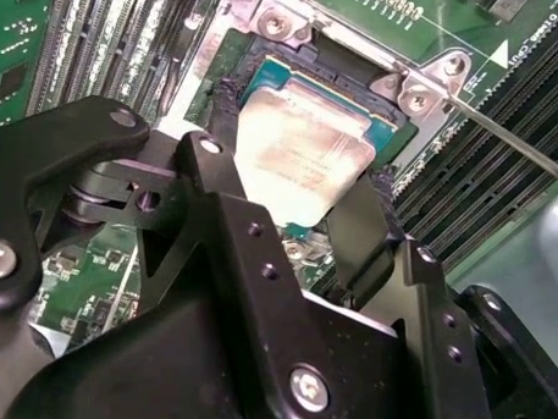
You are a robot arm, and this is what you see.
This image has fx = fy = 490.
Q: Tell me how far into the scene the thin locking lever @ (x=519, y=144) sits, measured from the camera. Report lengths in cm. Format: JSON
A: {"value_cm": 11.3}
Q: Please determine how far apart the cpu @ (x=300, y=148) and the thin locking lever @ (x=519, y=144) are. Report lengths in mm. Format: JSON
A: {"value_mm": 58}
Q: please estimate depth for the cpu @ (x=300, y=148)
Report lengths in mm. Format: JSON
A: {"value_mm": 144}
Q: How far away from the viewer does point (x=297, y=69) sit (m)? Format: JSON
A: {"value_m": 0.134}
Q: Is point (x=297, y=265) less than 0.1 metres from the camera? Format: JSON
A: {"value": false}
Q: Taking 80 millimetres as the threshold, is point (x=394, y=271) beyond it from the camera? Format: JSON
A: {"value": true}
